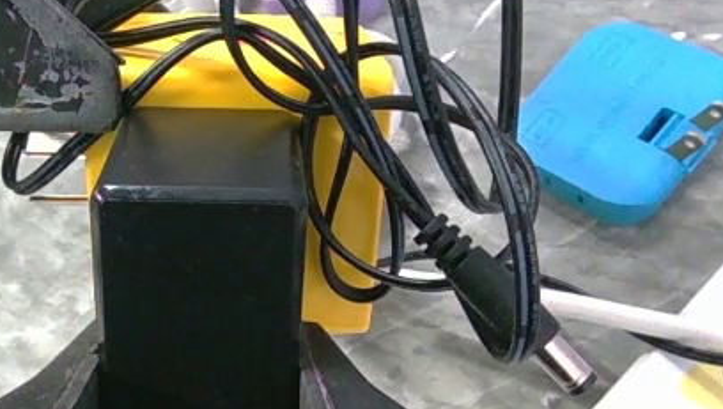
Give the depth of pixel (374, 144) relative to the camera. Report lengths in centimetres. Leave out the unit.
Answer: 14.0
What's the depth to pixel (617, 248)? Report lengths in centimetres. Leave out the unit.
Answer: 27.1
whats closer to the camera pixel (589, 216) or pixel (94, 369)
Answer: pixel (94, 369)
Looking at this photo, is pixel (208, 96) or pixel (268, 369) farther from where the picture was taken?
Answer: pixel (208, 96)
Taking depth into account, what's the distance between pixel (589, 216) and pixel (374, 144)? Report lengths in centimetres. Leave out the unit.
Answer: 15.8
depth from camera for pixel (167, 397)
Report lengths in centimetres. Leave out the unit.
Answer: 11.0
How far from pixel (617, 248) is pixel (94, 369)? Report lengths in centimetres. Leave out the unit.
Answer: 20.5
